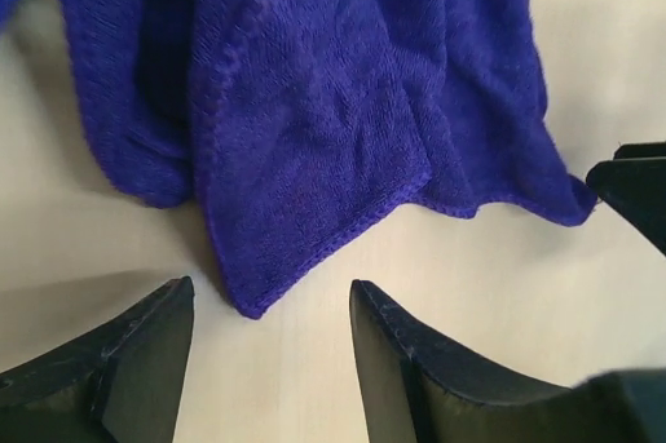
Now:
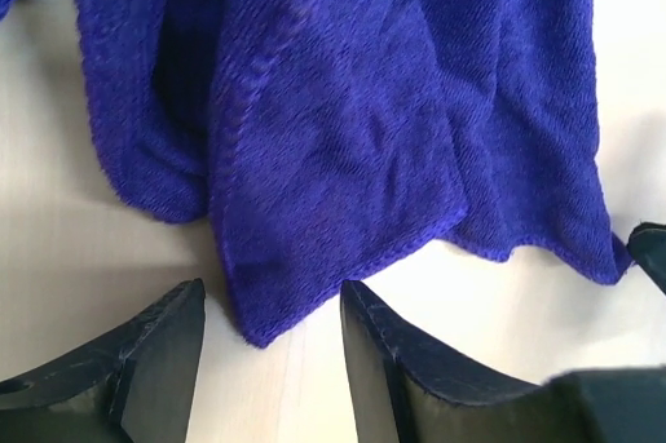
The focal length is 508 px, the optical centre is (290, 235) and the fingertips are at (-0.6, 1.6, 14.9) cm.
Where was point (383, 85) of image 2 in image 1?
[342, 64]
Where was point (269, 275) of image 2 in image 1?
[254, 250]
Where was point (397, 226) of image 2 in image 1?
[368, 193]
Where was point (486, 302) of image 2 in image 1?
[459, 257]
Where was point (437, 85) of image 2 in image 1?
[392, 60]
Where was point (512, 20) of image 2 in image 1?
out of view
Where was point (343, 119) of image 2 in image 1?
[309, 98]
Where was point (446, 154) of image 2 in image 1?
[407, 122]
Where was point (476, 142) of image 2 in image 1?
[434, 109]
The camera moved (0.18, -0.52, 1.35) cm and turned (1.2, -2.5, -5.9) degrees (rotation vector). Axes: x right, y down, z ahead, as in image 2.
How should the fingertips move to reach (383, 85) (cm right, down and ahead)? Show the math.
In image 1: (342, 64)
Lens distortion: small
With the camera's turn undone = (342, 64) rotated by (-1.2, 2.5, 5.9) degrees = (381, 82)
Shift in y = 82 - 85 = -3 px, too small to triangulate
Depth by eye ≈ 15.5 cm
Right of the camera = (x - centre x) * depth / focal length = (383 - 290) * 15.5 / 508 = 2.8 cm
Down from the camera = (y - centre y) * depth / focal length = (85 - 235) * 15.5 / 508 = -4.6 cm
From the fingertips = (right, down, depth) - fingertips = (2.8, -4.6, 15.5) - (-0.6, 1.6, 14.9) = (3.4, -6.2, 0.6) cm
Between the fingers? no
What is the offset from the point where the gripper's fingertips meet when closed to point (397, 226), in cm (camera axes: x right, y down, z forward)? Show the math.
In image 1: (368, 193)
Lens distortion: small
With the camera's turn undone = (368, 193) rotated by (-1.2, 2.5, 5.9) degrees = (394, 213)
Shift in y = 213 - 226 = -13 px
Pixels from centre = 213 - 235 = -22 px
Depth = (focal length * move down - pixels from centre * move ahead) / shift = (508 * (-0.52) - (-22) * 1.35) / (-13) = (-264.16 - (-29.7)) / (-13) = -234.46 / (-13) = 18.0 cm
Right of the camera = (x - centre x) * depth / focal length = (397 - 290) * 18.0 / 508 = 3.8 cm
Down from the camera = (y - centre y) * depth / focal length = (226 - 235) * 18.0 / 508 = -0.3 cm
From the fingertips = (right, down, depth) - fingertips = (3.8, -0.3, 18.0) - (-0.6, 1.6, 14.9) = (4.4, -1.9, 3.1) cm
Between the fingers? no
